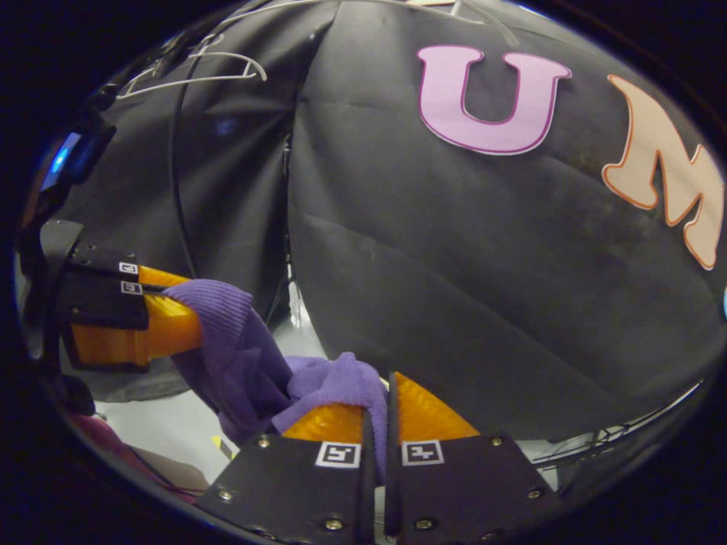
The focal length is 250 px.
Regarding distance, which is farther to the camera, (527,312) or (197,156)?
(197,156)

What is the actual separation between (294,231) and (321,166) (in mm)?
274

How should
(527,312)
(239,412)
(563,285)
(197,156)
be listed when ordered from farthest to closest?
(197,156)
(527,312)
(563,285)
(239,412)

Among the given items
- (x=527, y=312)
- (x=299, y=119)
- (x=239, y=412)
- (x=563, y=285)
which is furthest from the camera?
(x=299, y=119)

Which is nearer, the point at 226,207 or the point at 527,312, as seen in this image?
the point at 527,312

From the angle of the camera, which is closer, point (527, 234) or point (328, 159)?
point (527, 234)

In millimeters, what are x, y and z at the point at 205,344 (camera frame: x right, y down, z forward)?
(-85, 43, 104)

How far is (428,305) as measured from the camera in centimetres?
52.9

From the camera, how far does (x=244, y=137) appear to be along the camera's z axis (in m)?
0.487

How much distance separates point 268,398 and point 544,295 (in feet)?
1.442

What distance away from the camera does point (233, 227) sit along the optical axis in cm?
63.9

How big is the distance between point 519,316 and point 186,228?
83.2 centimetres

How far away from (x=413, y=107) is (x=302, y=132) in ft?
1.112

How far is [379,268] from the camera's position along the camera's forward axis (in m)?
0.583

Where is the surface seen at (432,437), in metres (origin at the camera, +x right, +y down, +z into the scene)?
(0.024, 0.070, 0.068)

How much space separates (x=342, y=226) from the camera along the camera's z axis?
0.605 meters

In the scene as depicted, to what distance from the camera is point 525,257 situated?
0.345 m

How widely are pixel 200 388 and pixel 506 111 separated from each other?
1.731 feet

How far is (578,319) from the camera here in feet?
0.976

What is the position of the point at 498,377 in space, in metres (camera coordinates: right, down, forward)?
(0.320, 0.285, 0.461)

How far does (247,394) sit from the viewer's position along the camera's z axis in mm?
118

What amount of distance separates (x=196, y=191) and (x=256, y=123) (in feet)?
0.842

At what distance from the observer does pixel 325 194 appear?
59.6cm
